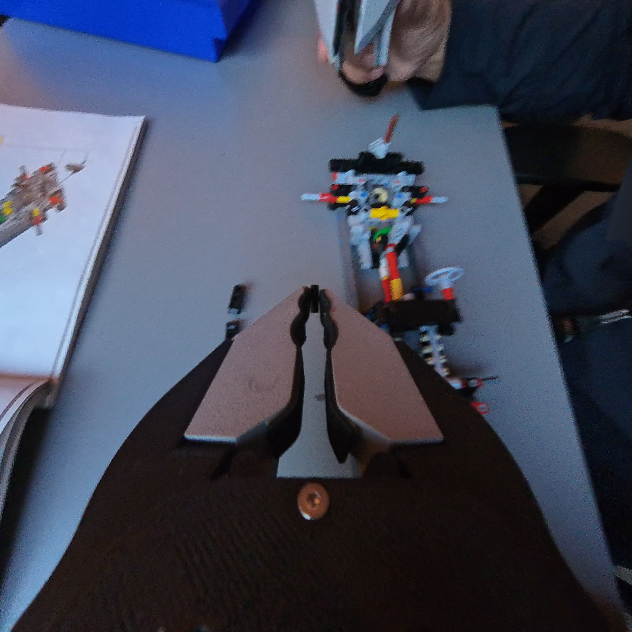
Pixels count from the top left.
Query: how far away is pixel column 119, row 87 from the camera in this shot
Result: Around 28.3cm
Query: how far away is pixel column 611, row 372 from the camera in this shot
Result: Around 22.2cm
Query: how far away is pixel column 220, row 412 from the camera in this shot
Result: Around 7.0cm
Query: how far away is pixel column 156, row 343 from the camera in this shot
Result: Around 19.7cm
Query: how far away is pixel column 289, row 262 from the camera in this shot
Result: Around 23.0cm
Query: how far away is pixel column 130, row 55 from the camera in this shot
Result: Around 30.2cm
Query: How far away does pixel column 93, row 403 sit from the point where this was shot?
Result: Around 17.9cm
